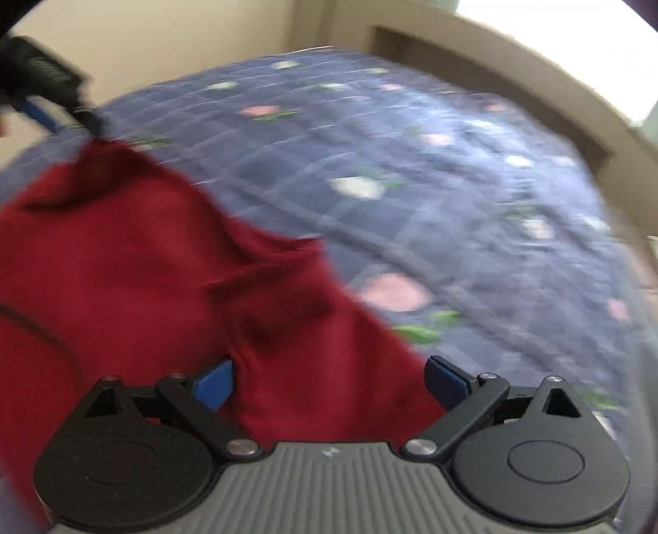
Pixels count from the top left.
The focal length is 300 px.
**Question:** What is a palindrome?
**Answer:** A palindrome is a word or phrase that reads the same forwards and backwards.

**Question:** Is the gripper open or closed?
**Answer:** The gripper at the bottom of the photo is open.

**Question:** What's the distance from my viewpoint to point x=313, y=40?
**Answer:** Approximately 131.8 centimetres.

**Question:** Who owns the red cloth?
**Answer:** The photo can't tell me who owns it.

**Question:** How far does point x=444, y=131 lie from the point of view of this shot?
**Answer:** Approximately 50.0 centimetres.

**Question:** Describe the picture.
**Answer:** A robot gripper with blue pads is in front of a piece of red cloth on a bed with a blue floral cover, with another dark gripper at the upper left.

